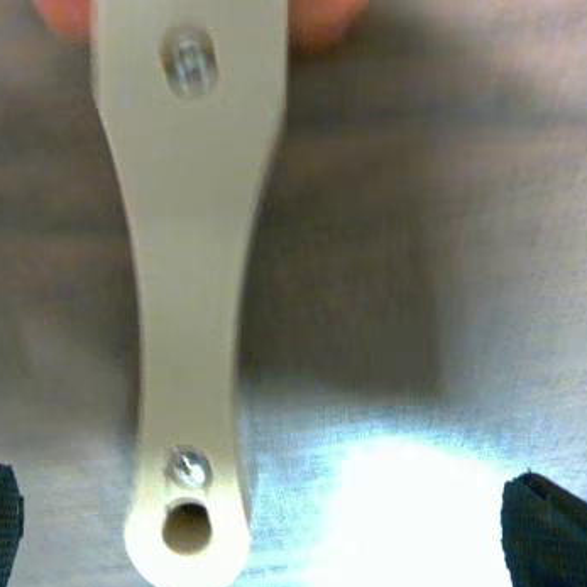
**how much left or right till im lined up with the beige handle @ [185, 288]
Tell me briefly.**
14mm left, approximately.

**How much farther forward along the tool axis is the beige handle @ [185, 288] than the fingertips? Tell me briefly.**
The beige handle @ [185, 288]: 23mm.

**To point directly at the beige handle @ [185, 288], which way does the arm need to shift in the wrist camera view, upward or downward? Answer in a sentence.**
That's a move up.

